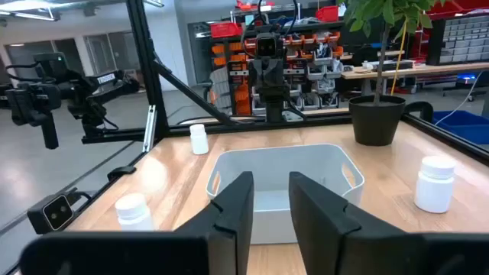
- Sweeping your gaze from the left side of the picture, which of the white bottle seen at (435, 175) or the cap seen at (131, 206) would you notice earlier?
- The cap.
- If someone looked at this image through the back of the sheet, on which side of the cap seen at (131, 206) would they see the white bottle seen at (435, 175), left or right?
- Left.
